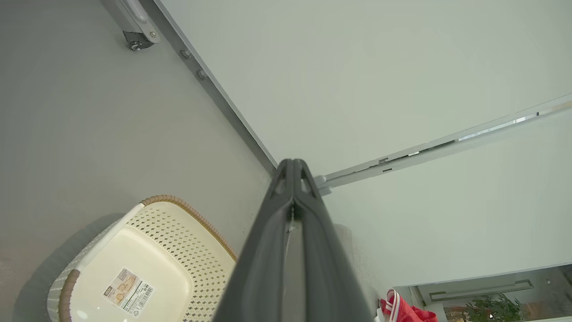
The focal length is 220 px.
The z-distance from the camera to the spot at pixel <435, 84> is 26.3 in.
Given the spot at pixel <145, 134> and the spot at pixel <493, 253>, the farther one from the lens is the spot at pixel <493, 253>.
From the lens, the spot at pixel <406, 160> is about 33.3 in away.
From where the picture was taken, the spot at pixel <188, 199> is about 23.9 in away.
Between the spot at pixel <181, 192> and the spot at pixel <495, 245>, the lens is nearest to the spot at pixel <181, 192>.
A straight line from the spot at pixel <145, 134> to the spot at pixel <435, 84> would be 33.8 in long.
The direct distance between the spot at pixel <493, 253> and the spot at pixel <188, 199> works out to 57.9 in.
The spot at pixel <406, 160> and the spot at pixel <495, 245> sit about 29.0 in from each other.
